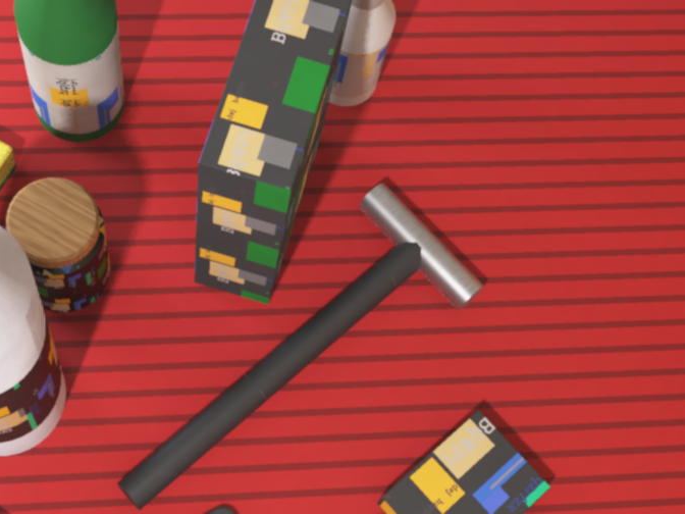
Input: Pick the nearer of the hammer at pixel [311, 340] and the box at pixel [265, 143].
Output: the box
Input: Distance, the jar at pixel [61, 242] to the box at pixel [265, 143]?
Output: 170 mm
Input: Find the depth of the surface at [411, 219].
Output: 992 mm
Input: which of the surface at [550, 59] and the surface at [287, 70] does the camera see from farther away
Output: the surface at [550, 59]
Input: what depth is the jar at pixel [61, 242] at
Output: 870 mm
Input: Need depth of the surface at [46, 304] from the camera.
Output: 942 mm
Input: Estimate how far from the lens the surface at [541, 81] is.
Output: 1078 mm
Input: How much larger is the depth of the surface at [487, 161] than that of the surface at [80, 230]?
Output: 172 mm
